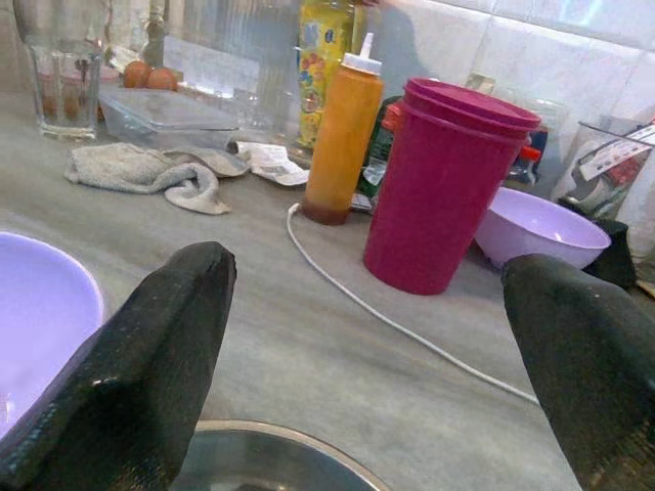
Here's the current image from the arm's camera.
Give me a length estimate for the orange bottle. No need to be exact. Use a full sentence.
Physically, the orange bottle is about 181 millimeters in length.
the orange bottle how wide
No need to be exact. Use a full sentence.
Edge to edge, the orange bottle spans 48 millimeters.
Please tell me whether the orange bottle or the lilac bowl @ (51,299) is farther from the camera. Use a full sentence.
Of the orange bottle and the lilac bowl @ (51,299), the more distant from the viewpoint is the orange bottle.
